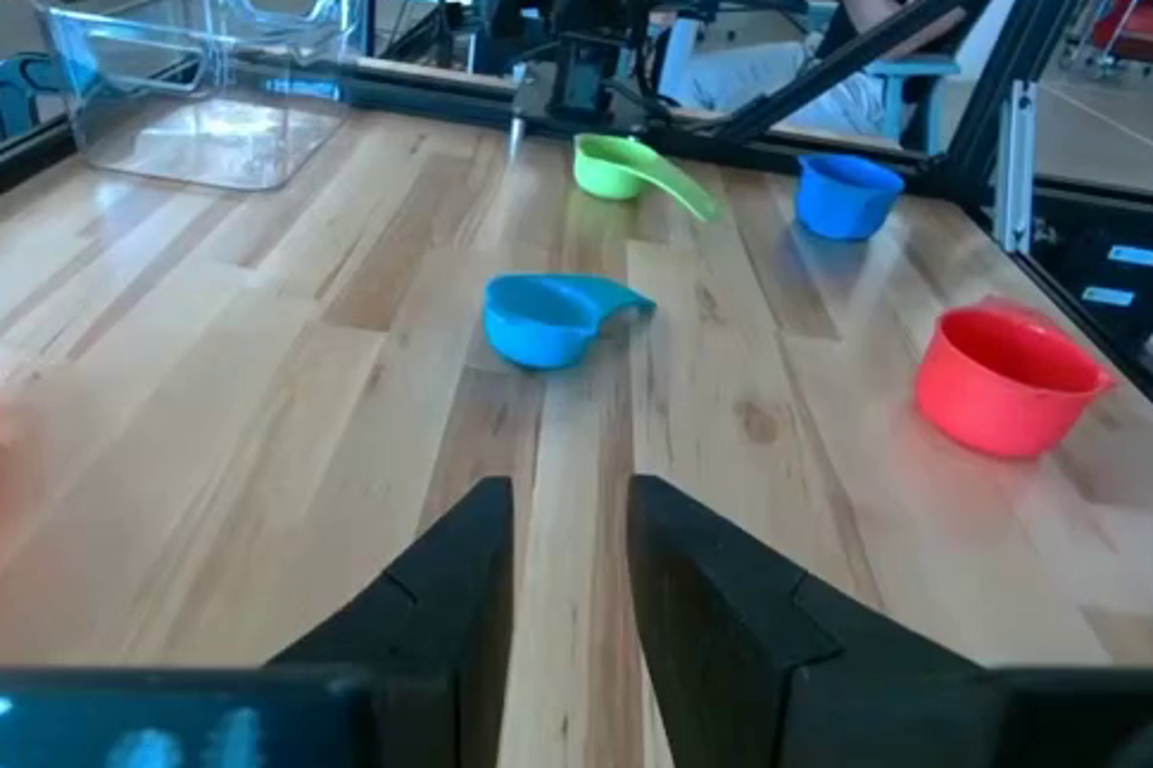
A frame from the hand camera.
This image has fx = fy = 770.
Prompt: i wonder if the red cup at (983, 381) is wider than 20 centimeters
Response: No

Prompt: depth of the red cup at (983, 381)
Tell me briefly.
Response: The camera is 37.1 centimeters from the red cup at (983, 381).

